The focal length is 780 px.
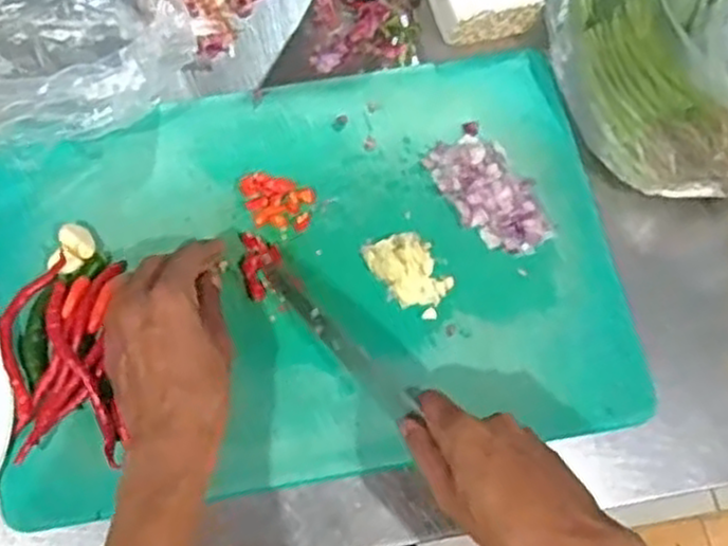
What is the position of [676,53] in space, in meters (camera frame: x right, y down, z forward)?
(0.213, -0.151, 0.578)

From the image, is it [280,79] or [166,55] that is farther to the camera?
[280,79]

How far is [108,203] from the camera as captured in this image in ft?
1.821

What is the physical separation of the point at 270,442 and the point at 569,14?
1.267 feet

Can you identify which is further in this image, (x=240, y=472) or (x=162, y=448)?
(x=240, y=472)

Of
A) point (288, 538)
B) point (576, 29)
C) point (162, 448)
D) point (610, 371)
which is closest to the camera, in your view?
point (162, 448)

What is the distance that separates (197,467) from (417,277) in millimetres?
217

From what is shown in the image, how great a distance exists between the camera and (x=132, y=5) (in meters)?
0.611

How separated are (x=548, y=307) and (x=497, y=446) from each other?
0.515 feet

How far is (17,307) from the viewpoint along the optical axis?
0.512m

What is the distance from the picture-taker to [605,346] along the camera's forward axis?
561 millimetres

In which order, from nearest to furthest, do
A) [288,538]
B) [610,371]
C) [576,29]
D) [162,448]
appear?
[162,448], [288,538], [610,371], [576,29]

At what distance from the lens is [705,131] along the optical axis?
557 millimetres

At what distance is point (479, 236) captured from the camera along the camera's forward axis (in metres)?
0.576

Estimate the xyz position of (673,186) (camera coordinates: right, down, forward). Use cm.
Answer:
(21.6, -6.0, 58.7)

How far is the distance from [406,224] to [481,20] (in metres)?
0.176

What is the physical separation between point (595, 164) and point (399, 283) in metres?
0.184

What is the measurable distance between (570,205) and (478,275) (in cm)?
9.0

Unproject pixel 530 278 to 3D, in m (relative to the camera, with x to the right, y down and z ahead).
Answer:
(0.116, 0.005, 0.572)

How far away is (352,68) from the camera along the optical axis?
24.60 inches

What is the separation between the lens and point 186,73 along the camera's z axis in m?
0.614

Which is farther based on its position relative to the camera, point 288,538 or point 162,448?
point 288,538

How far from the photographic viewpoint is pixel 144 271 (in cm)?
48.5
